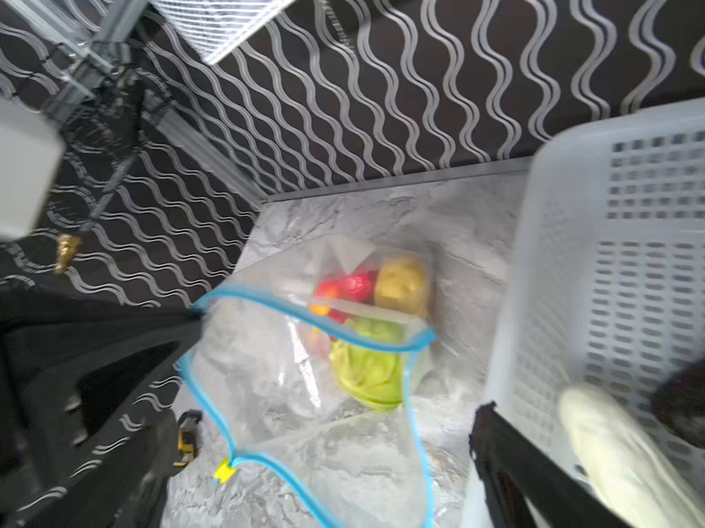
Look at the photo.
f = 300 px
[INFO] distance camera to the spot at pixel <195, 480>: 46 cm.
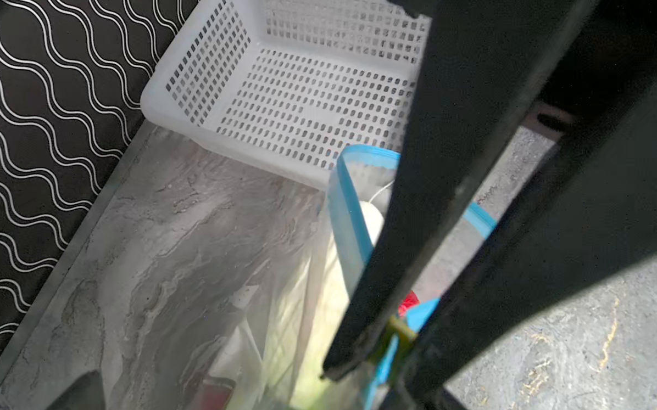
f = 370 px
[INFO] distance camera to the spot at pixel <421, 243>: 7 cm.
